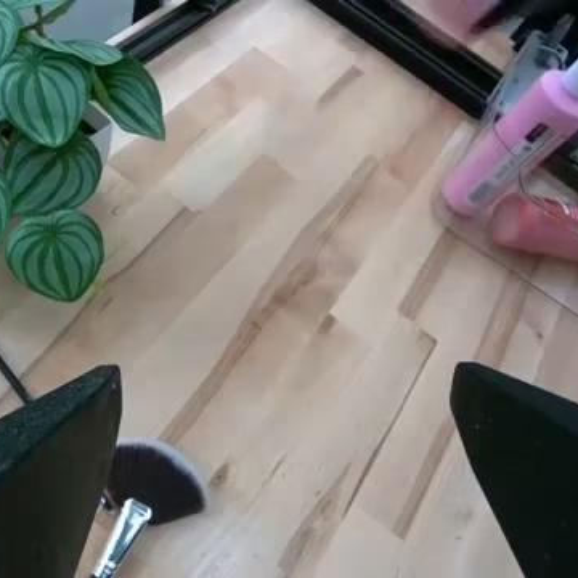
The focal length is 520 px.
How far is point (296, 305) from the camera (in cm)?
41.1
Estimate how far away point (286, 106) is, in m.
0.505
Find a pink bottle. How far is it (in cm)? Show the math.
Location: (554, 109)
Edge pixels: (507, 110), (550, 153)
Apparent span = sqrt((550 - 507)^2 + (153 - 110)^2) = 61 px
Actual span ≈ 4.8 cm
Depth = focal length * actual span / apparent span = 520 * 4.8 / 61 = 40.9 cm
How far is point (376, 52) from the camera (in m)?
0.578
